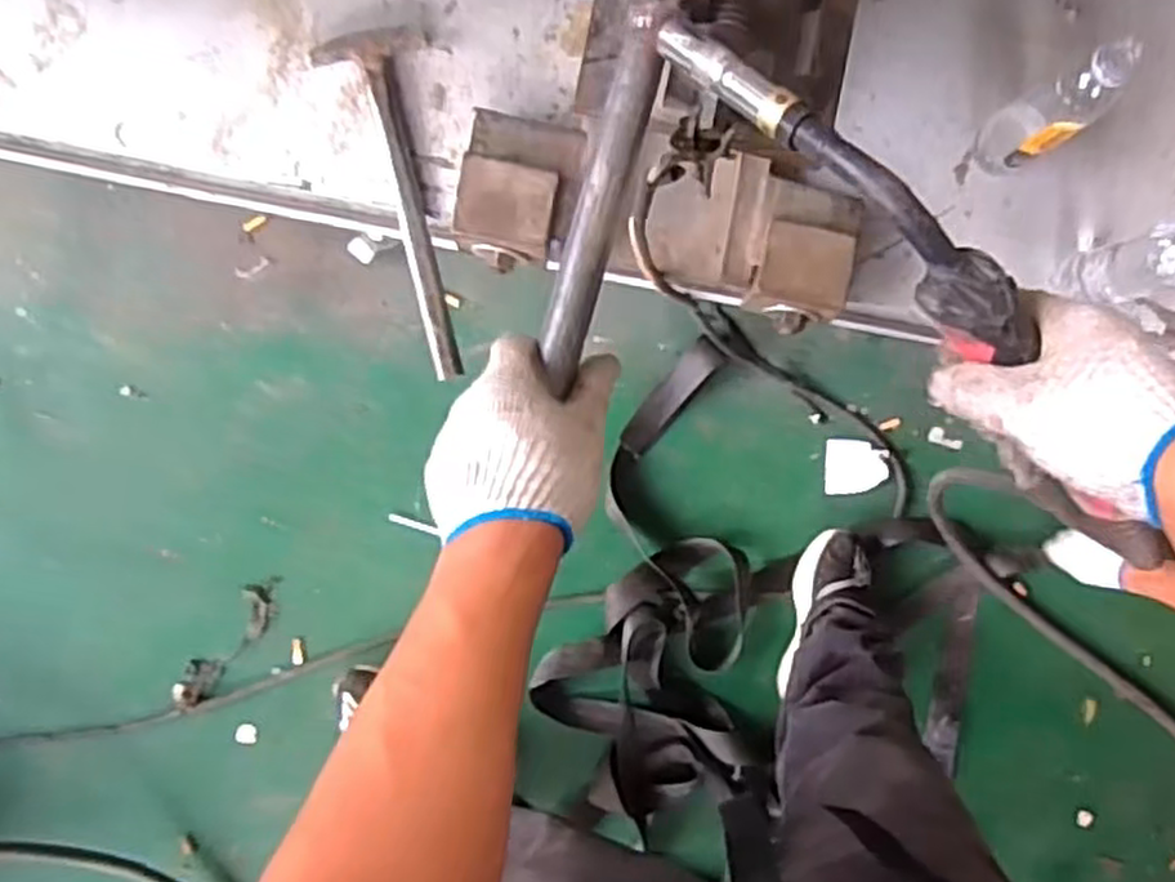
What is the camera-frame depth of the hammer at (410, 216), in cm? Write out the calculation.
Edges: (401, 23), (439, 381)
Real span parallel to the image plane ≈ 31.0 cm
Apparent span = √((439 - 401)² + (381 - 23)²) = 360 px
Focal length ≈ 930 px
Distance = focal length · real span / apparent span = 930 · 31.0 / 360 = 80.1 cm
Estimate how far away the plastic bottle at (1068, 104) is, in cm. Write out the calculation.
Edges: (975, 159), (1141, 53)
Real span parallel to the image plane ≈ 16.4 cm
Apparent span = √((1141 - 975)² + (159 - 53)²) = 197 px
Distance = focal length · real span / apparent span = 930 · 16.4 / 197 = 77.4 cm
